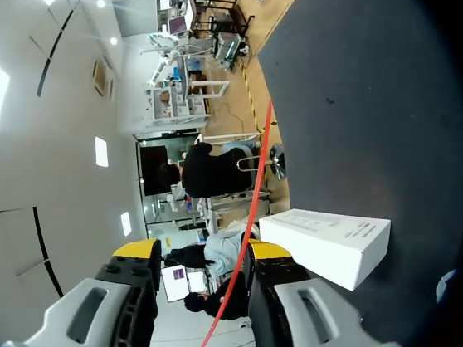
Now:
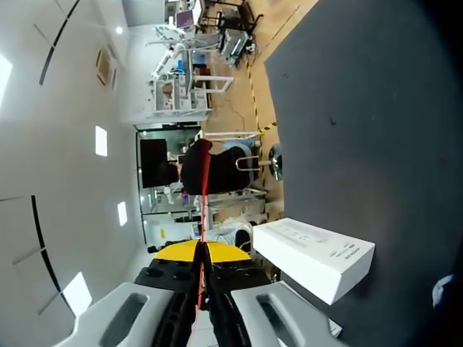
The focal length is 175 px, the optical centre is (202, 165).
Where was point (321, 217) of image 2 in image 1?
[329, 201]
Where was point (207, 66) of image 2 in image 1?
[203, 72]
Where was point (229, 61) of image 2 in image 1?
[224, 65]
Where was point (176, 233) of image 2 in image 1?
[181, 241]
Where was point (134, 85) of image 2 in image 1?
[132, 95]
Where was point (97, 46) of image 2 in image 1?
[93, 57]
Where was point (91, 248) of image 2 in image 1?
[96, 259]
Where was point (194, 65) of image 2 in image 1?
[190, 72]
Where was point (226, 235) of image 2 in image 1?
[231, 237]
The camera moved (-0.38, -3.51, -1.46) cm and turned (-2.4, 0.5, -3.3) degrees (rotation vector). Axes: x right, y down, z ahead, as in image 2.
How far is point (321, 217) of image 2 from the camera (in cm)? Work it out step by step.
In image 1: (329, 201)
Lens distortion: too large to triangulate
Depth ≈ 29.9 cm
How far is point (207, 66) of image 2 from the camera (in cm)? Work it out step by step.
In image 1: (203, 72)
Lens distortion: too large to triangulate
Depth ≈ 425.8 cm
